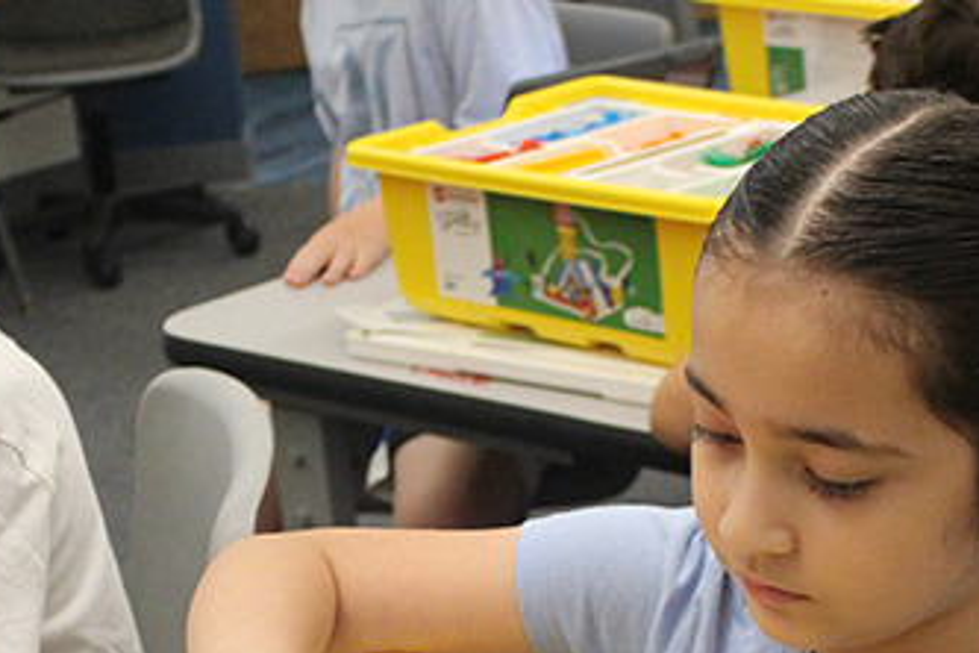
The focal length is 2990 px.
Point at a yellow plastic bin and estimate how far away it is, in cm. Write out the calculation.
Position in the image: (571, 210)
Opposite edges: (395, 239), (807, 110)
Apparent size = sqrt((807 - 395)**2 + (239 - 110)**2) = 432 px
Actual size ~ 31.6 cm
Depth = focal length * actual size / apparent size = 2990 * 31.6 / 432 = 218.7 cm
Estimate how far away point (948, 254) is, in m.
1.223
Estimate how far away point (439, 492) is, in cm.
267.5
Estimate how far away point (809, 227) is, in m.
1.234
